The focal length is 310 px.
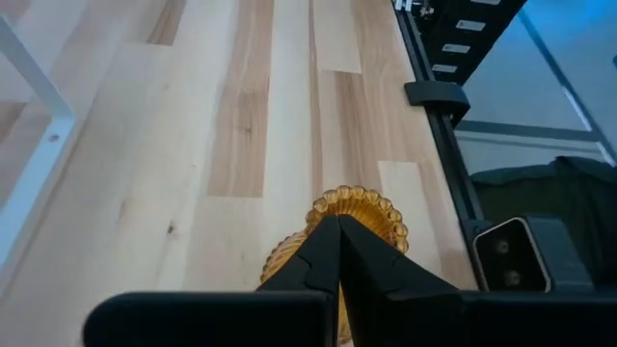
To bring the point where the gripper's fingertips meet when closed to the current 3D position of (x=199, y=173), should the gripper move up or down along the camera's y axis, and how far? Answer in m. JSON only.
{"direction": "up", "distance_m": 0.022}

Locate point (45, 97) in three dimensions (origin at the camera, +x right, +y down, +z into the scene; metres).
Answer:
(-0.187, -0.056, 0.218)

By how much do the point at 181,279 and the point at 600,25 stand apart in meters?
3.261

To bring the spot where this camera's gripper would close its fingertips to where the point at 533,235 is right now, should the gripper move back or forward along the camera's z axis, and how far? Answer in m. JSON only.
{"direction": "forward", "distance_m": 0.057}

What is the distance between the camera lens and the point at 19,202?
0.643 feet

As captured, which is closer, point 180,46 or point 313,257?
point 313,257

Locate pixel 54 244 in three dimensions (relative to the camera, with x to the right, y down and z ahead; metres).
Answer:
(-0.154, 0.040, 0.186)

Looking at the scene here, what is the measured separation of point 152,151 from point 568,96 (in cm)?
226.0

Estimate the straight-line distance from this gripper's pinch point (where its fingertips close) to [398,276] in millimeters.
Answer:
46

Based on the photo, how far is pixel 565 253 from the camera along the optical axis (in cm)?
16.2

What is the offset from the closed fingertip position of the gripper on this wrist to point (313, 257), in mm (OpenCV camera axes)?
(-9, 0, -37)

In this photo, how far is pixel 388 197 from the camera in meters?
0.235

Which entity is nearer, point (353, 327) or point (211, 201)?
point (353, 327)

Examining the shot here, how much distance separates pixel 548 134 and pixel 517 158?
299 millimetres

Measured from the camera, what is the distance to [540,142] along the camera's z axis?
1.537 m

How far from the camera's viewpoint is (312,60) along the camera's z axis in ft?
1.007

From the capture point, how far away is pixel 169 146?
0.765 feet

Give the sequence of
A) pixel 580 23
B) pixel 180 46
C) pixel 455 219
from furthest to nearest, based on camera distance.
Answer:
pixel 580 23, pixel 180 46, pixel 455 219

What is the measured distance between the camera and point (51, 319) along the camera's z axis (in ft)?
0.546

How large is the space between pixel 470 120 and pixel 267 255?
1616 millimetres

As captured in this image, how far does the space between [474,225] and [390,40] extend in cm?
22.0

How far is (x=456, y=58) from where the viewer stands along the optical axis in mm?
572

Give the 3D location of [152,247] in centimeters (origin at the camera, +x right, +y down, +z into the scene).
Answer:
(-9.8, 4.3, 19.3)

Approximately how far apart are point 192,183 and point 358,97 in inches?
6.44

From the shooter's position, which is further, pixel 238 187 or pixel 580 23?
pixel 580 23

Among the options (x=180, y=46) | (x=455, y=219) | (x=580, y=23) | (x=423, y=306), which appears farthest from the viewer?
(x=580, y=23)

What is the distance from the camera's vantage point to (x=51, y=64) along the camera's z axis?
0.261m
